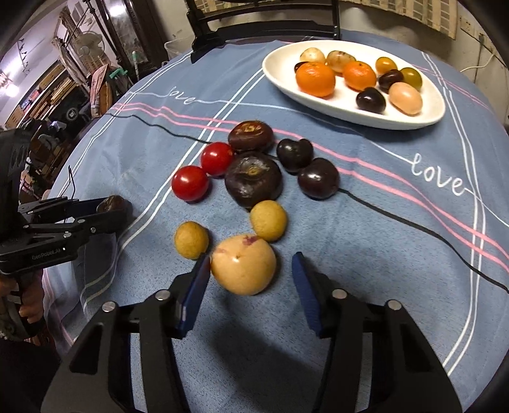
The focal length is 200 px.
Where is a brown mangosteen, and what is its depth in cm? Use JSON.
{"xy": [253, 178], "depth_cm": 14.3}
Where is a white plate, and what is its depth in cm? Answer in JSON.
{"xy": [278, 65], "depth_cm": 22.5}
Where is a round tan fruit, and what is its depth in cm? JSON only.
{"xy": [242, 264], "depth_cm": 10.8}
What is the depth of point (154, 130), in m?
0.239
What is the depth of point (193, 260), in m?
0.144
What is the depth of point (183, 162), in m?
0.200
